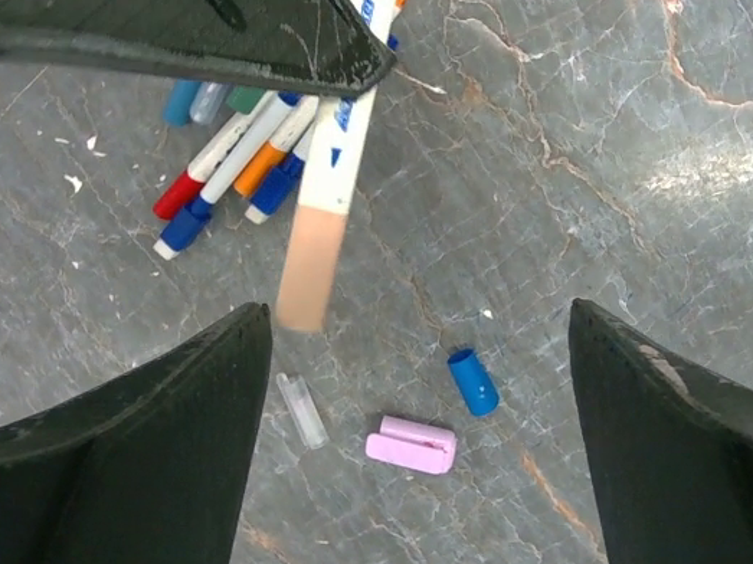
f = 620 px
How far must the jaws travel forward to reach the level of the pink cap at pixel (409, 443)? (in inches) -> I'd say 1.5 inches.
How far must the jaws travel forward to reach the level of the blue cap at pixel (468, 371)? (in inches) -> I'd say 2.4 inches.
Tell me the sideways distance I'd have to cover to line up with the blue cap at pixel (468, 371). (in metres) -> Looks like 0.023 metres to the right.
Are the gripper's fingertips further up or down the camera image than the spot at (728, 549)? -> The gripper's fingertips are further up in the camera image.
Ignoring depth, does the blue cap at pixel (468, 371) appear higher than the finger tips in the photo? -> No.
